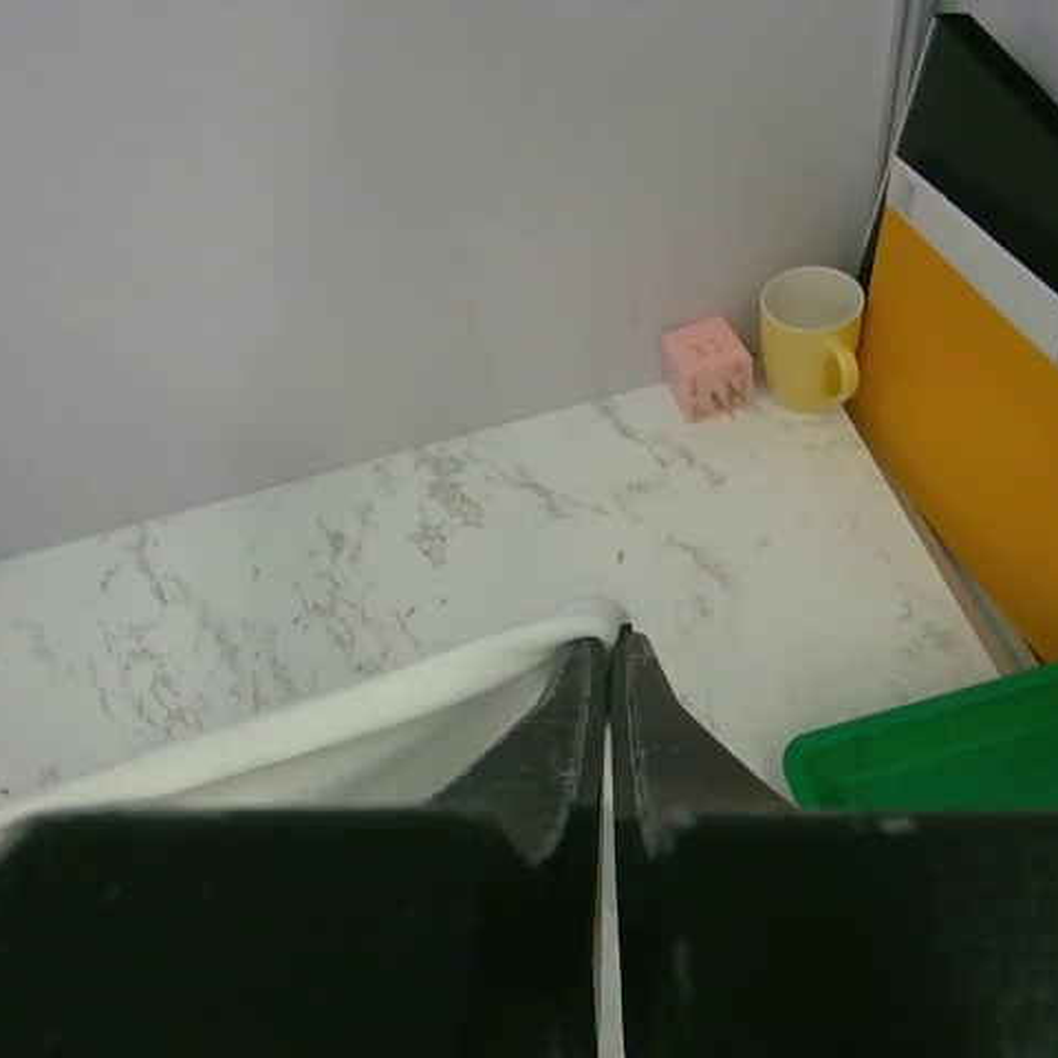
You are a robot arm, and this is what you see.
**Which vertical line of a 3x3 composition grid lies farther from the yellow cup: left or right?**
Left

**Seen through the front of a slide of this image, which side holds the yellow cup, left or right?**
Right

